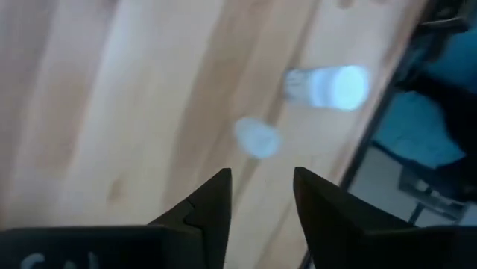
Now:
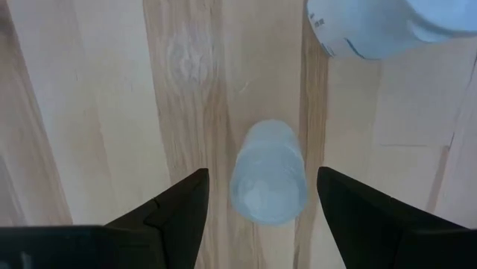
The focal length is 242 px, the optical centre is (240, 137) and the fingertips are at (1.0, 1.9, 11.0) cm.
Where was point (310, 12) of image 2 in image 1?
[291, 77]
